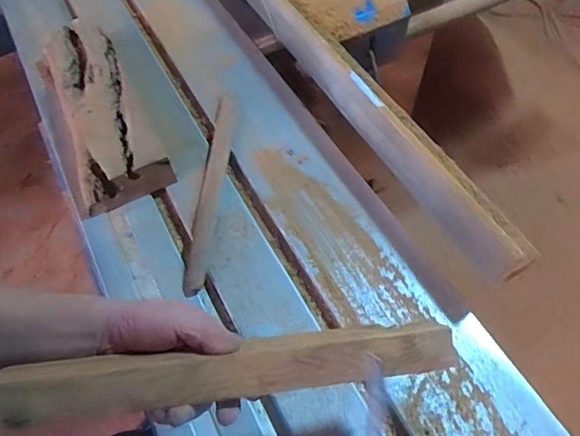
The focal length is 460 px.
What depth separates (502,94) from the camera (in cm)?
180.4

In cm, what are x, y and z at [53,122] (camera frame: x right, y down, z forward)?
(-35.7, -14.5, 69.9)

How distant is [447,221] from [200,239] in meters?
0.331

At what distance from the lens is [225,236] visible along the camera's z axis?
609mm

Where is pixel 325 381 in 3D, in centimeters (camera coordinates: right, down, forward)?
(2.8, 13.1, 37.1)

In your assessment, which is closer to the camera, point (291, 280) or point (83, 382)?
point (83, 382)

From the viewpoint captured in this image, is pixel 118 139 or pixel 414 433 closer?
pixel 414 433

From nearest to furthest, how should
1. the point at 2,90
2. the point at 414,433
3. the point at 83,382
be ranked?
the point at 83,382
the point at 414,433
the point at 2,90

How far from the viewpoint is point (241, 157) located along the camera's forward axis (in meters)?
0.677

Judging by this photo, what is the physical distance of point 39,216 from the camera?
1.647 m

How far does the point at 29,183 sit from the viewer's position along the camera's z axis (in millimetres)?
1679

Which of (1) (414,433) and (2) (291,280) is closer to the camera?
(1) (414,433)

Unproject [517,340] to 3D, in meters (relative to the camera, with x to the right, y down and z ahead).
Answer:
(0.760, 0.409, 1.545)

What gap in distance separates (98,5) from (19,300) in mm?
697

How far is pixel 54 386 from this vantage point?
332 mm

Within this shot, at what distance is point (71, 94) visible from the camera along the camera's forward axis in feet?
2.240

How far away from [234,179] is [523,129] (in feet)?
5.076

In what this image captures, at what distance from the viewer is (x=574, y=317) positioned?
1.464 m

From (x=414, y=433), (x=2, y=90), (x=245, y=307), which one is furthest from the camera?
(x=2, y=90)

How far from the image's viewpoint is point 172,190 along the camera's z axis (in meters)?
0.649

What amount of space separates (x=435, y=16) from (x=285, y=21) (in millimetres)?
302

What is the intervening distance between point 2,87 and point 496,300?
6.448 ft

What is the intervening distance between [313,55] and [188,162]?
0.264 meters
